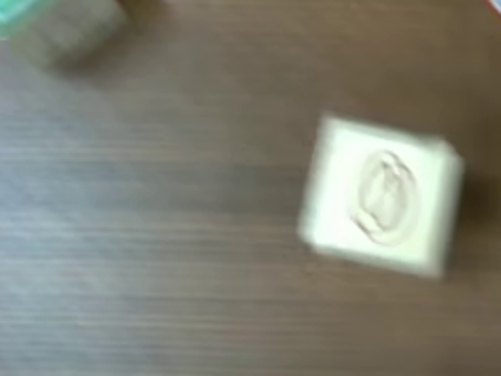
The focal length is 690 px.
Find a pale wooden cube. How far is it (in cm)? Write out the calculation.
Pixel: (385, 177)
Opposite edges: (308, 182), (456, 212)
Apparent size = √((456 − 308)² + (212 − 182)²) = 151 px
Real size ≈ 3.5 cm
Distance from the camera = focal length × real size ÷ apparent size = 690 × 3.5 ÷ 151 = 16.0 cm
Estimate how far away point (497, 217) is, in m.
0.189
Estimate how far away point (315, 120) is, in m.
0.193
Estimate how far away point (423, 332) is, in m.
0.186
